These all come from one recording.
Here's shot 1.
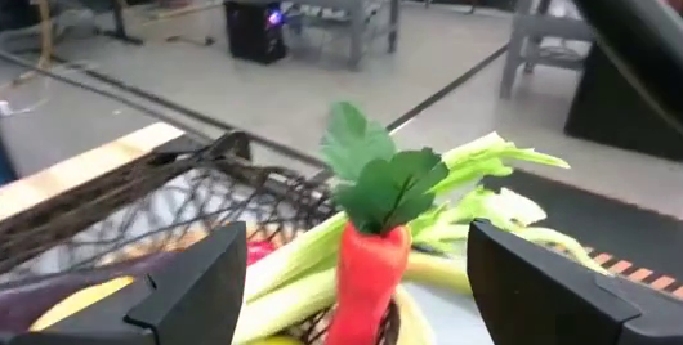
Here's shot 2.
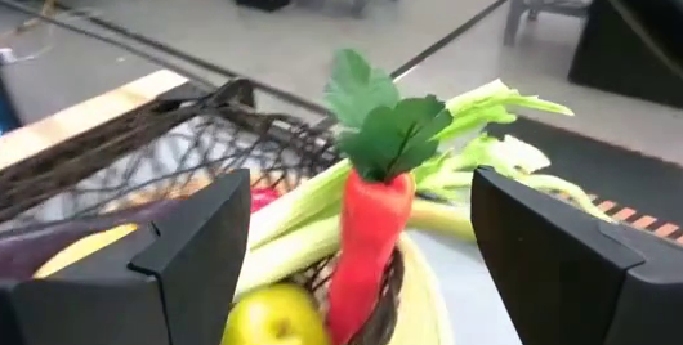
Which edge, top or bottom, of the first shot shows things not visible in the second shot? top
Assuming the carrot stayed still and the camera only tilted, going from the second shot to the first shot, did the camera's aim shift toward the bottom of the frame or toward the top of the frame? toward the top of the frame
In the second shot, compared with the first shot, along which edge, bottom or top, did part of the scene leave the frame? top
